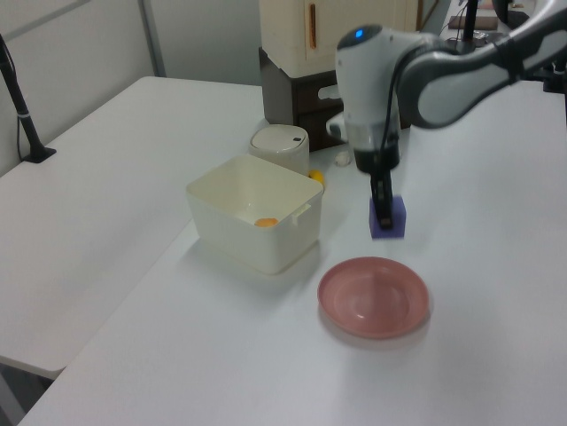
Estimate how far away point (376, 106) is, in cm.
82.4
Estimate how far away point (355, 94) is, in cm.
81.3
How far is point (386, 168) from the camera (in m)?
0.892
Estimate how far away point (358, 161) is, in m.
0.903
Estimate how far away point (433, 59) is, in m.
0.728
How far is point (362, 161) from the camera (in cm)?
89.4
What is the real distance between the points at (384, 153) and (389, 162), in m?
0.022
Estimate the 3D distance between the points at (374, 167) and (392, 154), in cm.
3.6
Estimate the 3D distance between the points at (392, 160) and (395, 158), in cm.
0.9
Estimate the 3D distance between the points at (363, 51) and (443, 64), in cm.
11.9
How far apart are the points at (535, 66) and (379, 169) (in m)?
0.277
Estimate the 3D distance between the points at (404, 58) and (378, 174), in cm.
19.6
